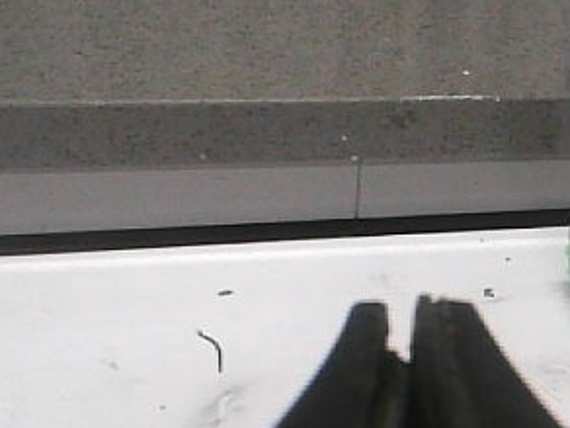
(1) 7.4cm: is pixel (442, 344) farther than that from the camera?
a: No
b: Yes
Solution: b
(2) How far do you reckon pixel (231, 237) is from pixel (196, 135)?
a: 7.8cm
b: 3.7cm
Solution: a
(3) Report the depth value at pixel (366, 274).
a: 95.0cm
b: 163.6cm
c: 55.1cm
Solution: c
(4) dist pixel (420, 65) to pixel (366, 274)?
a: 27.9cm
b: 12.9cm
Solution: b
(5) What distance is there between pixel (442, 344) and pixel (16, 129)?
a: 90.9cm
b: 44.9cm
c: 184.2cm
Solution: b
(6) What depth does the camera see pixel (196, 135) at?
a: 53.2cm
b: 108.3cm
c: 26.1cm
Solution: a
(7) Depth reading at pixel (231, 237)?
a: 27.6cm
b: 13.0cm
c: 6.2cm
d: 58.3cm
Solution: d
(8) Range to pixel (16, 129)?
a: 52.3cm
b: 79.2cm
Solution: a
